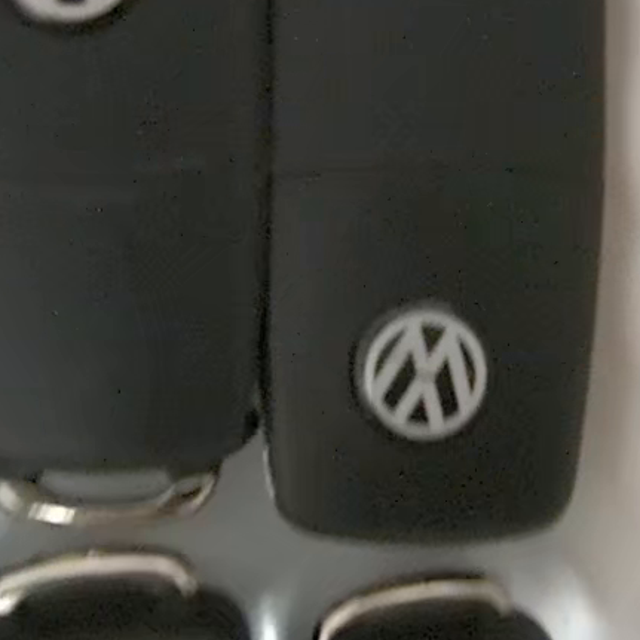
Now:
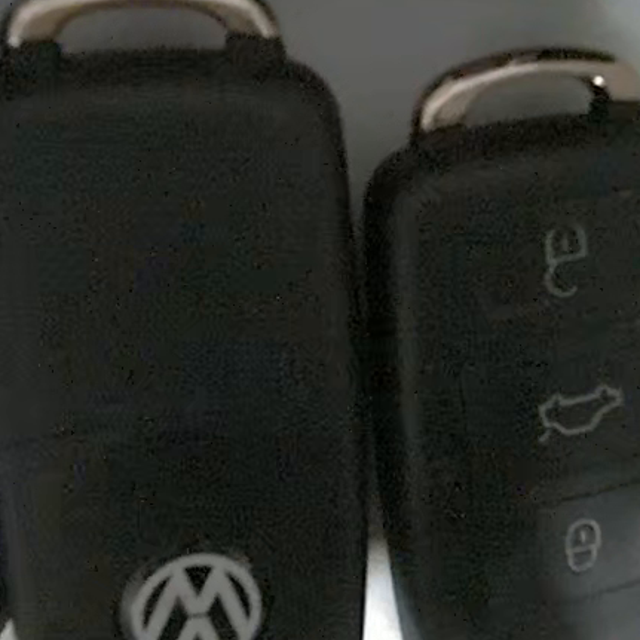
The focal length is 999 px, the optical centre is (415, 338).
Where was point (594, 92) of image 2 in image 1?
[481, 588]
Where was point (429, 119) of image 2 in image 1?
[327, 635]
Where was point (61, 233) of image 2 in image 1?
out of view
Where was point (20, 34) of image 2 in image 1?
out of view
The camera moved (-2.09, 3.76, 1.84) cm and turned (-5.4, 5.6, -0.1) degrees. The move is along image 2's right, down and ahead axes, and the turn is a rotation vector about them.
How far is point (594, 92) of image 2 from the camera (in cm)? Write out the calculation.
In image 1: (481, 588)
Lens distortion: small, but non-square pixels can throw off triangulation
Depth ≈ 9.6 cm
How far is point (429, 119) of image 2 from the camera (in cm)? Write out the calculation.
In image 1: (327, 635)
Lens distortion: small, but non-square pixels can throw off triangulation
Depth ≈ 9.2 cm
